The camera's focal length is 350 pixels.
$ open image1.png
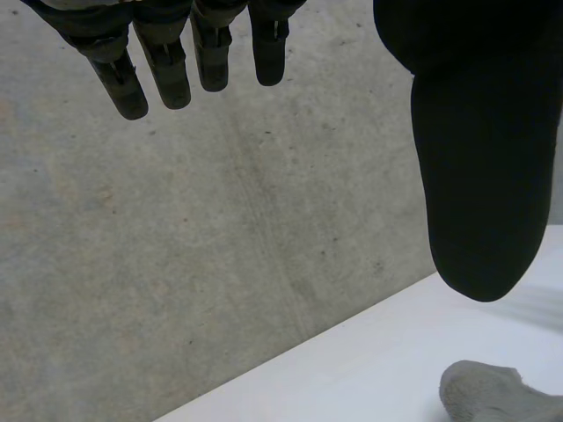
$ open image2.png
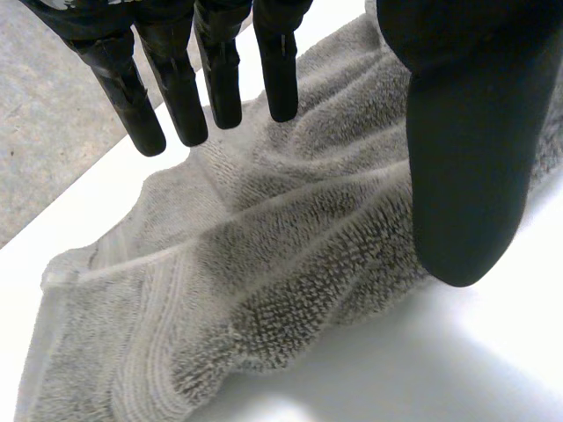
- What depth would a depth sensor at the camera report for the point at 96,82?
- 63.1 cm
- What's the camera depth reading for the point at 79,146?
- 63.8 cm
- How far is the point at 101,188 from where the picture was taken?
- 56.4 cm
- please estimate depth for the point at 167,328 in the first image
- 63.0 cm
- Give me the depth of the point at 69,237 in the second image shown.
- 49.5 cm
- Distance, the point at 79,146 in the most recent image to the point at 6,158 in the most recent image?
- 11.2 cm
